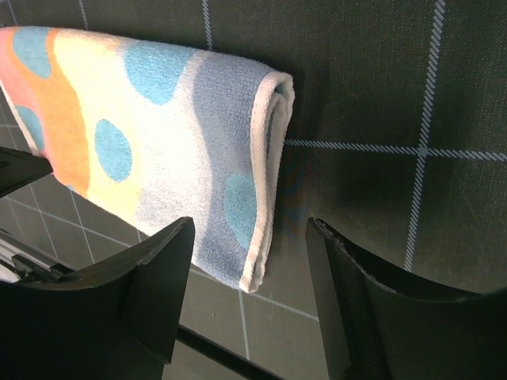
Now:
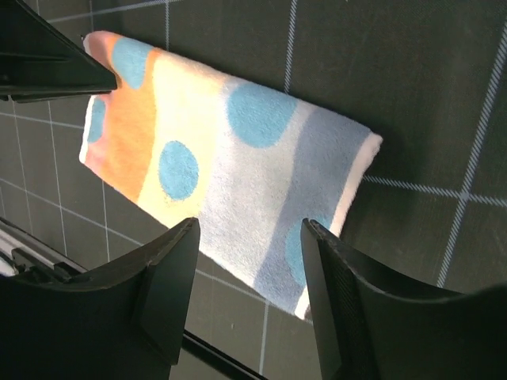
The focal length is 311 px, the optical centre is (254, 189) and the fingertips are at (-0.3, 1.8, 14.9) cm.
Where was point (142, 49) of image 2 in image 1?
[43, 29]
